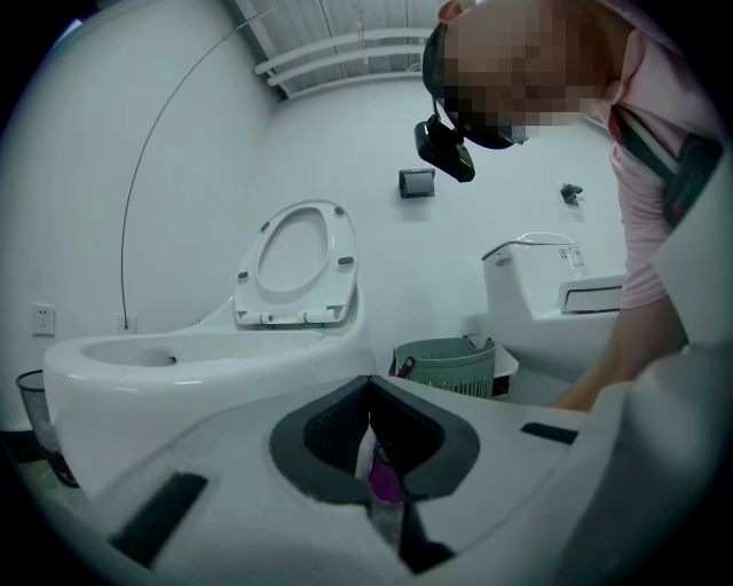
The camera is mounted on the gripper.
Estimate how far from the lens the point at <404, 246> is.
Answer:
~79 cm.
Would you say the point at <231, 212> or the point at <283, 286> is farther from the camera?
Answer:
The point at <231, 212>.
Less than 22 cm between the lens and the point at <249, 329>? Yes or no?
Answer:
No.
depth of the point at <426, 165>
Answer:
~83 cm.
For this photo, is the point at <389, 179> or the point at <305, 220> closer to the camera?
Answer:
The point at <305, 220>.
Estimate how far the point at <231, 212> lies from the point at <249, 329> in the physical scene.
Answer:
~93 cm.
